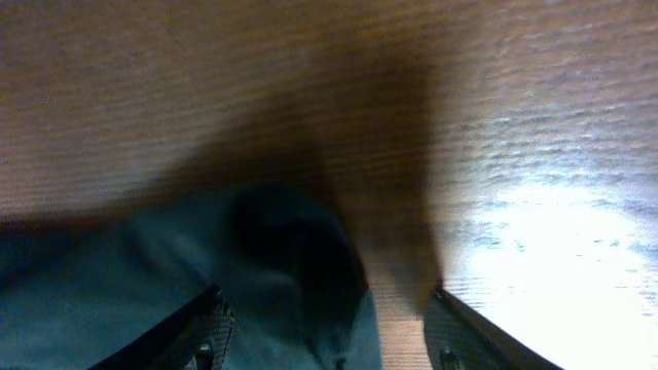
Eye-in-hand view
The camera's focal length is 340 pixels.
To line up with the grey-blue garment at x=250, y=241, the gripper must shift left.
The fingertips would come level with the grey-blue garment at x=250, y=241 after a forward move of 1 cm.
